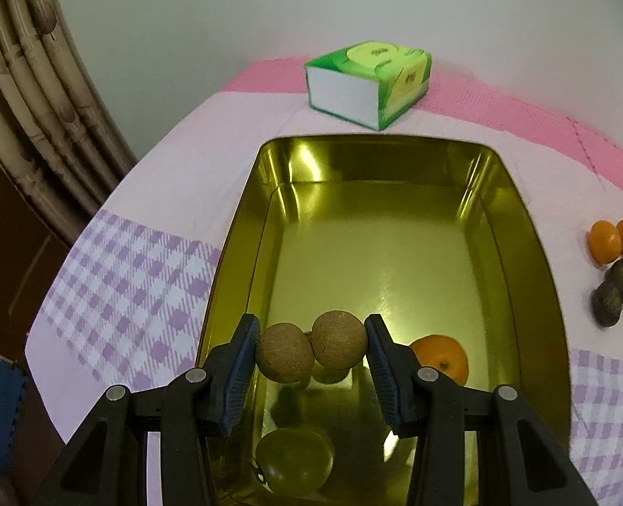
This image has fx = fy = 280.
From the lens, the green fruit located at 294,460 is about 9.7 centimetres away.
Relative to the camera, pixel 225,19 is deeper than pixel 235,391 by 29.5 centimetres.
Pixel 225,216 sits 21.6 centimetres from the camera.
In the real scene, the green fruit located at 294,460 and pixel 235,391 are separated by 5.2 centimetres, point to point.
